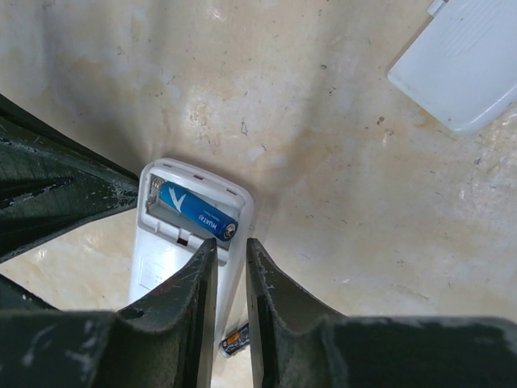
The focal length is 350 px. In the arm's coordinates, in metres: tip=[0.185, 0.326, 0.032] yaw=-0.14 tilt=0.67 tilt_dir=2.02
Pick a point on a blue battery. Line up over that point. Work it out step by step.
Blue battery: at (199, 212)
Where the gripper would land: (236, 240)
Gap right in the picture: about -0.017 m
Gap up in the picture: about 0.011 m
Picture right, in the arm's axes = (cos(yaw), sin(yaw)) = (cos(-0.14), sin(-0.14)) = (0.990, -0.140)
Picture up, in the arm's axes = (-sin(yaw), cos(yaw)) = (0.140, 0.990)
Move = gap right * picture right + gap up * picture up = -0.017 * (0.990, -0.140) + 0.011 * (0.140, 0.990) = (-0.015, 0.013) m
Target = tip + move = (0.185, 0.326) + (-0.015, 0.013) = (0.170, 0.339) m
Distance to move = sqrt((-0.015)^2 + 0.013^2) = 0.01985 m
Lined up before moving (within 0.02 m)? 0.01985 < 0.02, so yes
